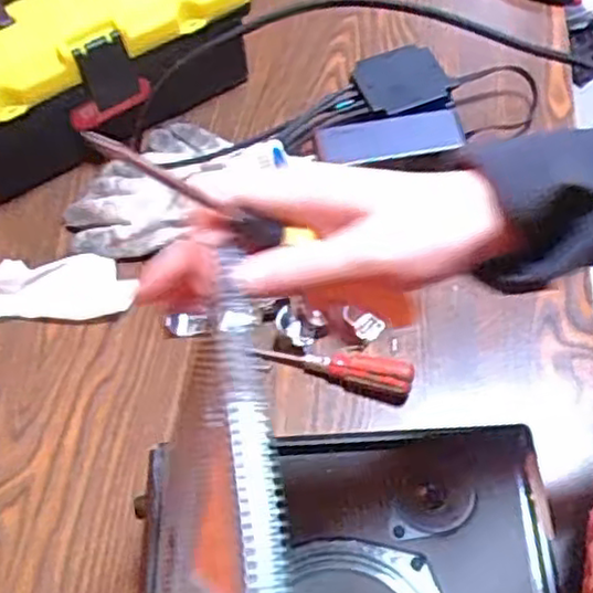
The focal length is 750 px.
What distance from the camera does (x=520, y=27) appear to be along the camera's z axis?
2.648 feet

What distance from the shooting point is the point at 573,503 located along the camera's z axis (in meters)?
0.531

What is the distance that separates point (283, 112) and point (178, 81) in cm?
10.1

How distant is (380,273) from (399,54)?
0.463 m

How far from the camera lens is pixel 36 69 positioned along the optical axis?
0.630m

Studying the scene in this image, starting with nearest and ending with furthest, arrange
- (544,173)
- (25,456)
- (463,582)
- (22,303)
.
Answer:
(544,173), (463,582), (25,456), (22,303)

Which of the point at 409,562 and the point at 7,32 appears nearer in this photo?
the point at 409,562

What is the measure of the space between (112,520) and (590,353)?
1.249 ft

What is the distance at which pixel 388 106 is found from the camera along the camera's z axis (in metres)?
0.677

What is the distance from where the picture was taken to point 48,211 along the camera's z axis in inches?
26.80

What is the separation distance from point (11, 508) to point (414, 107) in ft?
1.518

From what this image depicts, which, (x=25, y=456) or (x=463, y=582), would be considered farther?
(x=25, y=456)

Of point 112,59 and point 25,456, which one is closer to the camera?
point 25,456

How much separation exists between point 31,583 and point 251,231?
0.351 metres

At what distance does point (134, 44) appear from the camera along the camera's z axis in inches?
25.78

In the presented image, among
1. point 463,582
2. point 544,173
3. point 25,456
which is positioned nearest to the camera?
point 544,173

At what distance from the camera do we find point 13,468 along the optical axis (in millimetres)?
556

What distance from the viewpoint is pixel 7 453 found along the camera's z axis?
563 millimetres

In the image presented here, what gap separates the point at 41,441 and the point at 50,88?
0.927 feet

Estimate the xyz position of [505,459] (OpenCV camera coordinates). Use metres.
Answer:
(0.126, 0.099, 0.442)

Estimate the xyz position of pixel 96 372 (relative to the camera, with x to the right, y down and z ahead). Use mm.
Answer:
(-157, 61, 598)

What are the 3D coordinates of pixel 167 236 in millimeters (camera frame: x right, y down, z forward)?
(-109, -49, 651)

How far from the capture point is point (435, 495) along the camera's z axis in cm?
43.8
